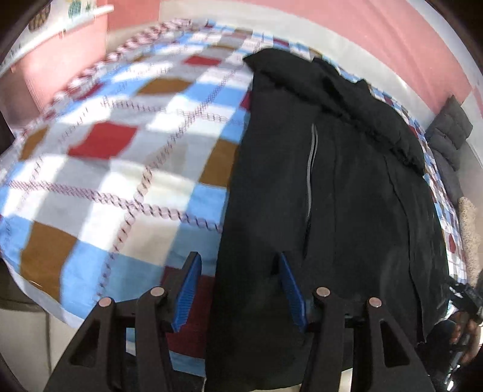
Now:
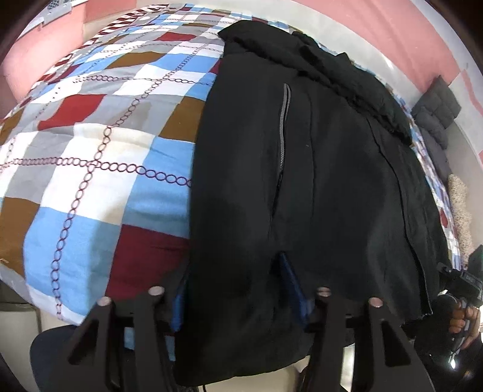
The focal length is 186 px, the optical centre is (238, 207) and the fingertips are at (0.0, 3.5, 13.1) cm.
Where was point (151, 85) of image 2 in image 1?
[184, 121]
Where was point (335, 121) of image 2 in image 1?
[356, 161]
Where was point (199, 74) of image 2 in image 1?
[230, 109]
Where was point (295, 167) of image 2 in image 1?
[321, 214]
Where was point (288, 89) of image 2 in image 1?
[315, 131]
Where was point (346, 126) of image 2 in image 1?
[364, 166]
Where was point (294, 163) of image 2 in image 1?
[320, 210]
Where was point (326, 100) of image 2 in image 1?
[348, 141]
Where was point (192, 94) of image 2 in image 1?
[227, 137]
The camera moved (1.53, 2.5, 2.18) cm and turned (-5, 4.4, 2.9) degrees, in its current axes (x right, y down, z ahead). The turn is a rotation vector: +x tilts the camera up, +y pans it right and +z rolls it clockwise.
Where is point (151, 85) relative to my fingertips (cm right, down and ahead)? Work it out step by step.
Match in image 1: (184, 121)
Lens distortion: too large to triangulate
Depth by eye ≈ 16.4 cm
Right of the camera ≈ -10.2 cm
Down from the camera ≈ -14.2 cm
Offset = (right, down, depth) - fingertips = (-10.2, -14.2, 16.4) - (0.0, 3.5, 13.1) = (-10.2, -17.7, 3.3) cm
Between the fingers? no
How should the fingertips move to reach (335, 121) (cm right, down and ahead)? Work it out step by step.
Match in image 1: (356, 161)
Lens distortion: too large to triangulate
Depth by eye ≈ 18.7 cm
Right of the camera ≈ 11.8 cm
Down from the camera ≈ -10.6 cm
Offset = (right, down, depth) - fingertips = (11.8, -10.6, 18.7) - (0.0, 3.5, 13.1) = (11.8, -14.1, 5.6) cm
Between the fingers? no
